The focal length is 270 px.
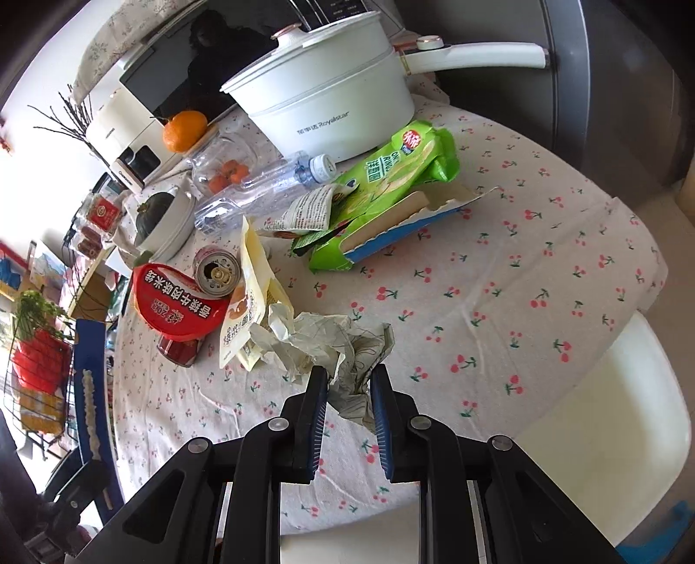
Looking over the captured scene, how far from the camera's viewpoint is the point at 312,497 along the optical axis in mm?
169

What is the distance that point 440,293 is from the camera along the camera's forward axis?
200 mm

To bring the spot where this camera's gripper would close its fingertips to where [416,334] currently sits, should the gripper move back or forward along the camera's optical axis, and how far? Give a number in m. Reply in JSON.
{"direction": "forward", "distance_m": 0.066}

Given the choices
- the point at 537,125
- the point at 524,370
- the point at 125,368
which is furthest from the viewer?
the point at 125,368

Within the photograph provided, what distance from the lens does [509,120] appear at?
371 millimetres

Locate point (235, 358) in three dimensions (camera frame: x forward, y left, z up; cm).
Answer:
(26.3, 12.1, -5.6)

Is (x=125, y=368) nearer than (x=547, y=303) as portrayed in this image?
No

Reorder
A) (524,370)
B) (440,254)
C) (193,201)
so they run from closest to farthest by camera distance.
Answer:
(524,370)
(440,254)
(193,201)

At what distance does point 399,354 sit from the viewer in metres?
0.195

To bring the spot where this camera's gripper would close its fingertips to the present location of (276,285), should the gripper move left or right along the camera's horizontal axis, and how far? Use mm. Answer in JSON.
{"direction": "left", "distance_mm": 62}

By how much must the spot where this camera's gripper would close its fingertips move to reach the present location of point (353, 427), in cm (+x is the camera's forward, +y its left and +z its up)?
(5.6, -0.2, -5.5)

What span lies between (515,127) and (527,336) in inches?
18.80

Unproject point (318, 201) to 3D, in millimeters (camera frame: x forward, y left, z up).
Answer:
(231, 28, 95)

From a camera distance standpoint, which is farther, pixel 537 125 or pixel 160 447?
pixel 537 125

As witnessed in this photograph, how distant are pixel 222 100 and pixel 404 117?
35.6 cm

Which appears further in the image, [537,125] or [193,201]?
[193,201]

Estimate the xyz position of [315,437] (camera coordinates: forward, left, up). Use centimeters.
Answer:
(8.1, 1.1, -4.4)

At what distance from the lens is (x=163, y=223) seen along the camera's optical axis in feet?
1.258

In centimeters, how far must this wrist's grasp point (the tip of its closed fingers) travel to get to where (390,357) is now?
7.4

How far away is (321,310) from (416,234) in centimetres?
11.2

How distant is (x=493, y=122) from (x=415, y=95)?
17.9 cm

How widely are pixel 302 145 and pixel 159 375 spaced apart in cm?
37.7

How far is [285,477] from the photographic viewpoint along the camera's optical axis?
65 mm

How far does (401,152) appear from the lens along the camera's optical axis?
238mm

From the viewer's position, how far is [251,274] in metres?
0.214

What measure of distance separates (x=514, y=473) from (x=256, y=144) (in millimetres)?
627

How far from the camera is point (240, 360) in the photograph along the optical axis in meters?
0.250
